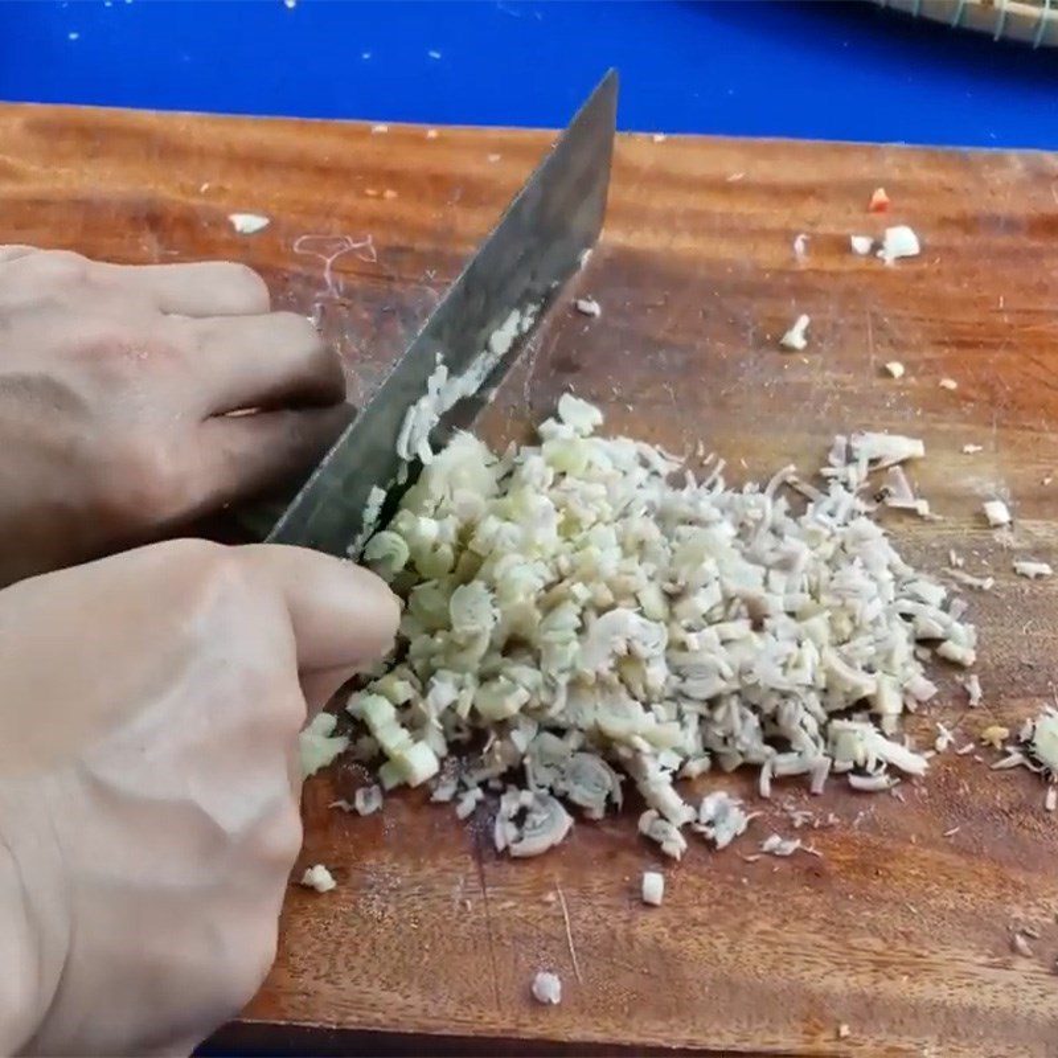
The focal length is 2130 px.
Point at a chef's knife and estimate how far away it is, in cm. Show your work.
Position in the image: (467, 328)
Opposite edges: (304, 542), (614, 70)
Span in pixels = √((614 − 304)² + (542 − 70)²) = 565 px
Real span ≈ 14.6 cm
Depth = focal length × real span ÷ span in pixels = 2130 × 14.6 ÷ 565 = 55.0 cm
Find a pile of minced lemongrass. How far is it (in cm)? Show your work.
Position in the image: (640, 634)
Opposite edges: (312, 729), (963, 607)
Span in pixels = √((963 − 312)² + (729 − 607)²) = 662 px
Real span ≈ 16.4 cm
Depth = focal length × real span ÷ span in pixels = 2130 × 16.4 ÷ 662 = 52.8 cm
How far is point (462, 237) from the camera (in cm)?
62.0
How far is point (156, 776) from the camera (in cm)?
43.6
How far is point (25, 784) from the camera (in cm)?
42.5
